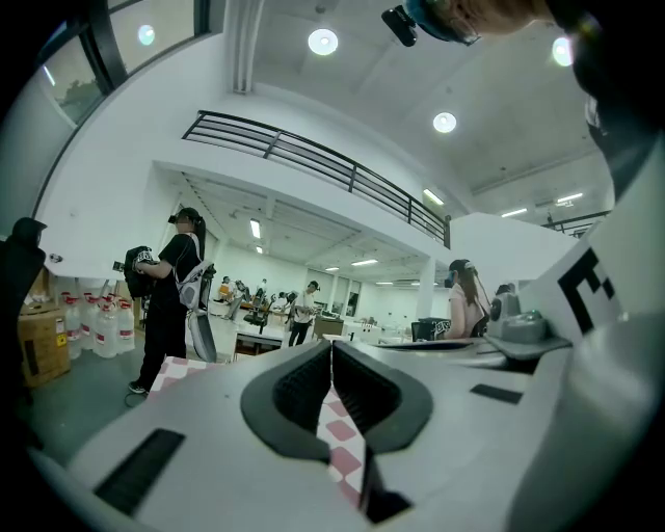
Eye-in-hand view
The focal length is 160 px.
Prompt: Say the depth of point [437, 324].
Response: approximately 83.0 inches

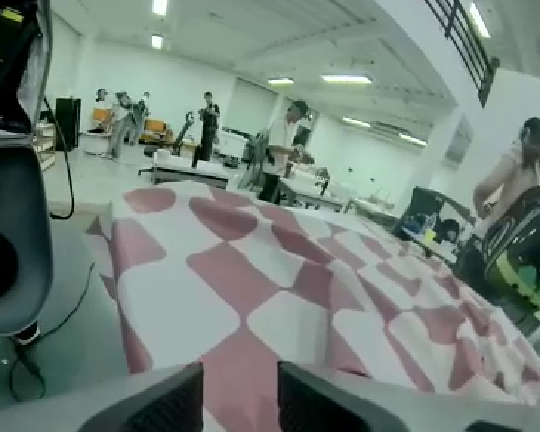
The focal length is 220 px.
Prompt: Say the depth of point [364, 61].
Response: approximately 129.9 inches

